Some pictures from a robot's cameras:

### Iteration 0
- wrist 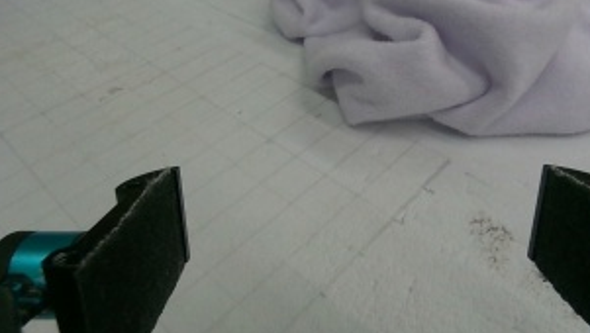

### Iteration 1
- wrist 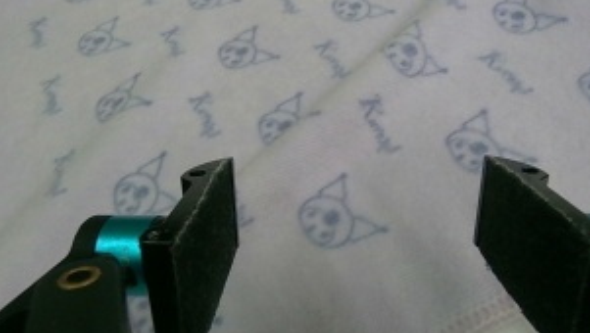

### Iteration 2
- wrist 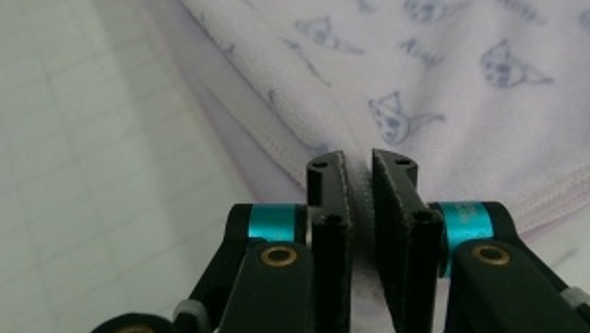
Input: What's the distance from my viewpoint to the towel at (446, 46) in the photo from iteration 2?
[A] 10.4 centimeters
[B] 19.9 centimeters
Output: [B]
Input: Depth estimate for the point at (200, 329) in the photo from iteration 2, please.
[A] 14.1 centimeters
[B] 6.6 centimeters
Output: [B]
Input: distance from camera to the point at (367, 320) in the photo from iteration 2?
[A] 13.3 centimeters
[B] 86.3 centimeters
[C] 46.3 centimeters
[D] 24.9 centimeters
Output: [A]
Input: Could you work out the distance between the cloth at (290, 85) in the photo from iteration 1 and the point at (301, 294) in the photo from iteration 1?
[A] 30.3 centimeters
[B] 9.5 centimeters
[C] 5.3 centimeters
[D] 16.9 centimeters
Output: [B]
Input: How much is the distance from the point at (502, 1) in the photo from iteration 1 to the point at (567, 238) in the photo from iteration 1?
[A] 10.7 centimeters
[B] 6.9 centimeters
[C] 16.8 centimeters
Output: [C]
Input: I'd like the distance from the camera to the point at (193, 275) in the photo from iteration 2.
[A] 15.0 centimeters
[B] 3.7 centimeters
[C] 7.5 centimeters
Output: [A]
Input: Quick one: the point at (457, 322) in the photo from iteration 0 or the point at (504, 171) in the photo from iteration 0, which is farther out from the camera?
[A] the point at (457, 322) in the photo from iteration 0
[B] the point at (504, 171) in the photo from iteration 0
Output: [B]
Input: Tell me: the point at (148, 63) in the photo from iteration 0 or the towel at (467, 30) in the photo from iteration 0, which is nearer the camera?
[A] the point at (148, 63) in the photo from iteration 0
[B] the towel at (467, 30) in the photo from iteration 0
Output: [B]
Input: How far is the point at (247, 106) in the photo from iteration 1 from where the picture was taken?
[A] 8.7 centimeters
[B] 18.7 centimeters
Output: [B]
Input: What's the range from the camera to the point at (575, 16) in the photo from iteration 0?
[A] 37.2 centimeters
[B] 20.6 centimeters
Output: [B]
